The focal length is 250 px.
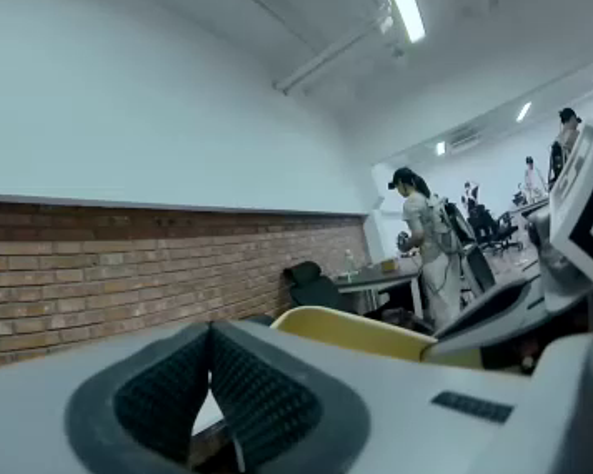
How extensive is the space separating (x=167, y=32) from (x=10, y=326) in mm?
1959

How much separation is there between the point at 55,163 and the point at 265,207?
1247 mm

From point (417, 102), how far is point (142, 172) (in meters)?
3.870

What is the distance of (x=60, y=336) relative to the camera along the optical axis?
63.8cm

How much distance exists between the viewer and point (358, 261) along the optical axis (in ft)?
10.766

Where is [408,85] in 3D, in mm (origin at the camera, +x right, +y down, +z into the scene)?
(1791, -2121, 3424)

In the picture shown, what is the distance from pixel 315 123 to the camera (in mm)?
2969

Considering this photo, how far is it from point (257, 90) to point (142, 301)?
1968 mm

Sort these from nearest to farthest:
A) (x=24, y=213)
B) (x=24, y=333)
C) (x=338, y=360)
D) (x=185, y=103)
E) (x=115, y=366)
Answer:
1. (x=115, y=366)
2. (x=338, y=360)
3. (x=24, y=333)
4. (x=24, y=213)
5. (x=185, y=103)

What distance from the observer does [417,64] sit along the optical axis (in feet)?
10.859

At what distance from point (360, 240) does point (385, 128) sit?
5.536 feet

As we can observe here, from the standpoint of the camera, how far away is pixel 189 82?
4.318 ft

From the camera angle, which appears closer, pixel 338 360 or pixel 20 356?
pixel 338 360

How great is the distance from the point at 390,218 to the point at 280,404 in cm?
487.4

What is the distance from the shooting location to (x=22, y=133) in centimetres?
49.4

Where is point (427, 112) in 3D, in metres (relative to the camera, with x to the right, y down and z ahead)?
(1.958, -1.671, 3.393)

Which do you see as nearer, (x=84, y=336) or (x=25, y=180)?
(x=25, y=180)

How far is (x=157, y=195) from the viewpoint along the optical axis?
98.2 cm

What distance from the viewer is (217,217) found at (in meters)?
1.452

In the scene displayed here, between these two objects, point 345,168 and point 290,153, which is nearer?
point 290,153

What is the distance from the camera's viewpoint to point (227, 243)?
58.37 inches

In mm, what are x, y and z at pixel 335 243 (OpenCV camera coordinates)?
(416, 72, 2799)

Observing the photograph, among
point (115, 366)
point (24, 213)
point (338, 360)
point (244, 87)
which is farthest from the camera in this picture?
point (244, 87)
